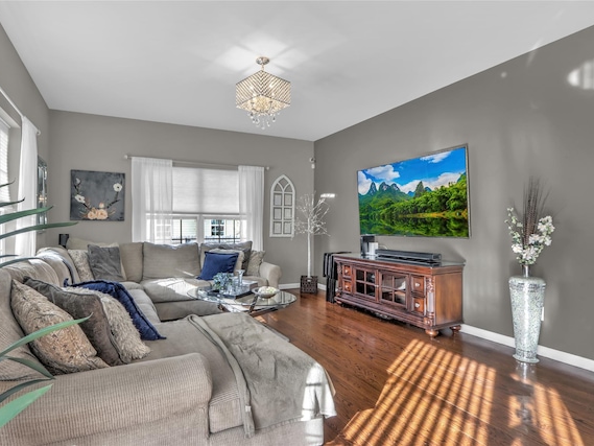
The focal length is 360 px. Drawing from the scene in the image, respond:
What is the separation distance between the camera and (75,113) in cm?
493

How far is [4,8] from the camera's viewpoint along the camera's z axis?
2.58 meters

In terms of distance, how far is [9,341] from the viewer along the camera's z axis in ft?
4.37

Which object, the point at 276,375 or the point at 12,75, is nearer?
the point at 276,375

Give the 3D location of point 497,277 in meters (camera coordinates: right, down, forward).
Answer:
(1.98, 0.54, 3.65)

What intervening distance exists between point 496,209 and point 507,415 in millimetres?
2066

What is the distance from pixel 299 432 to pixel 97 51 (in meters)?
3.47

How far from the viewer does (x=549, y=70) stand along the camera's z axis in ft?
10.6

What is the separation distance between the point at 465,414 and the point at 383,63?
3.00 meters

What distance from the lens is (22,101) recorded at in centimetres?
340

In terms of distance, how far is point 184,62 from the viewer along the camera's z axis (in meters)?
3.43

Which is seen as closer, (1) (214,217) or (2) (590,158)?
(2) (590,158)

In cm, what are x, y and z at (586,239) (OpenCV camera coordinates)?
(234, 13, 301)

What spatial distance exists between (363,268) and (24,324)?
3793 millimetres

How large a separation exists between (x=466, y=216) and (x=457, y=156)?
670 mm

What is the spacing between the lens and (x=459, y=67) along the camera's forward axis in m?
3.67

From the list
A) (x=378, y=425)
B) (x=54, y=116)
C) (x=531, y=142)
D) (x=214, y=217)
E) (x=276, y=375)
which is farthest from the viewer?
(x=214, y=217)

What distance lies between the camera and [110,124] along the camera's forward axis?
5.15m

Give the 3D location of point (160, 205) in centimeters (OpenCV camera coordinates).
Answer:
(-204, -26, 535)

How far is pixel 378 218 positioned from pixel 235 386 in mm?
3869

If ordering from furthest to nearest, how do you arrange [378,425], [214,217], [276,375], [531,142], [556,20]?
1. [214,217]
2. [531,142]
3. [556,20]
4. [378,425]
5. [276,375]

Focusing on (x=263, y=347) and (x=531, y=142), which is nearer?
(x=263, y=347)

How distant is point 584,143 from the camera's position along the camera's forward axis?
3033 mm
